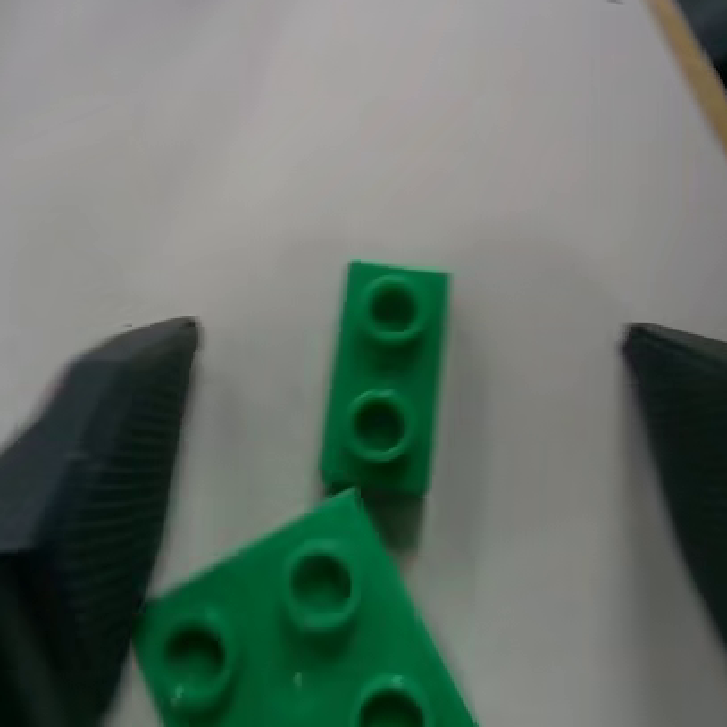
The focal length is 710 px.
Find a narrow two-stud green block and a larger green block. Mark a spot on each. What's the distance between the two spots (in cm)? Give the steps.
Narrow two-stud green block: pixel (388, 379), depth ≈ 9.7 cm
Larger green block: pixel (309, 629), depth ≈ 7.8 cm
Difference in the image plane ≈ 2.7 cm
Depth difference = 9.7 - 7.8 = 1.9 cm
Straight-line distance = √(difference in the image plane² + depth difference²) = √(2.7² + 1.9²) = 3.3 cm
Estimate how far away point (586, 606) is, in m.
0.092
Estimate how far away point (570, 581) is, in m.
0.093
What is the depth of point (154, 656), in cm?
8.0
